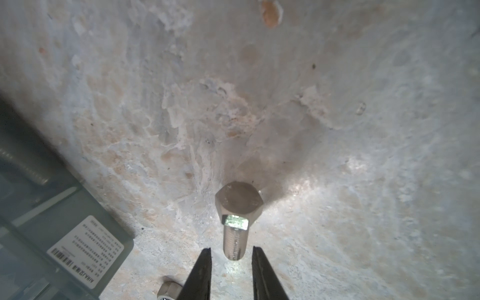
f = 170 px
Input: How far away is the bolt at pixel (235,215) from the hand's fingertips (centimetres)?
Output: 2.7 cm
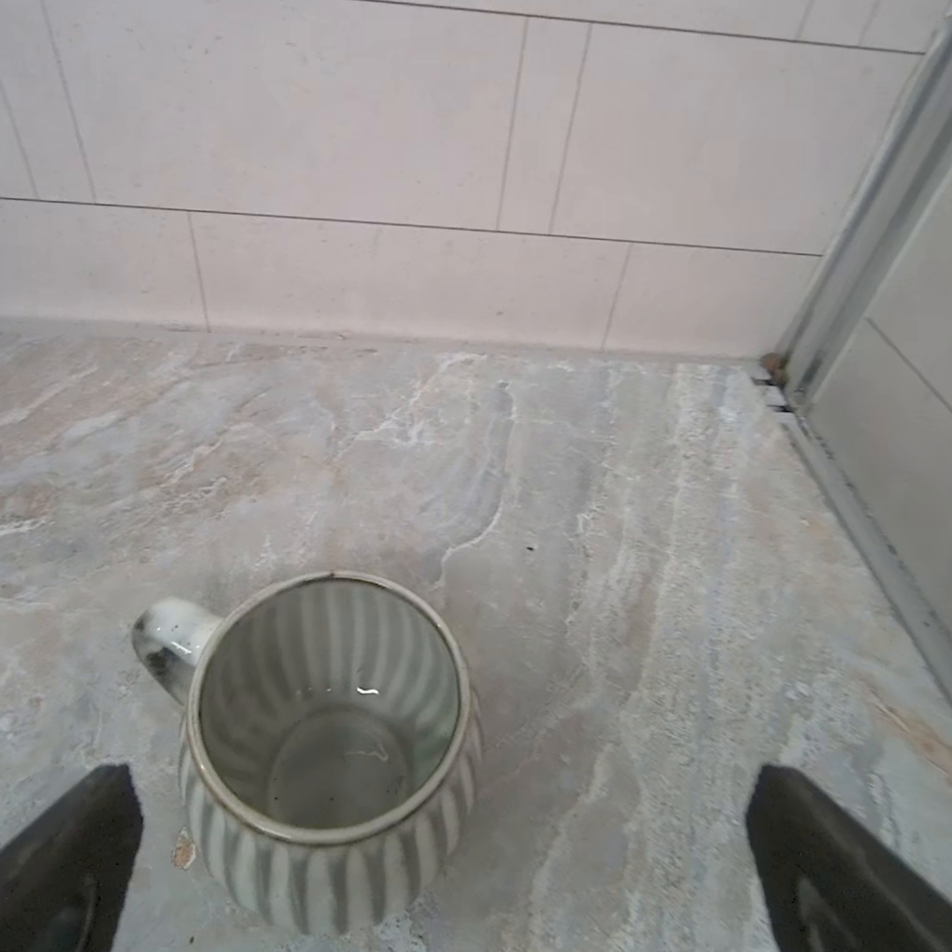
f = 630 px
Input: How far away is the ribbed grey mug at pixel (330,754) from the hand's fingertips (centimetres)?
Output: 17.5 cm
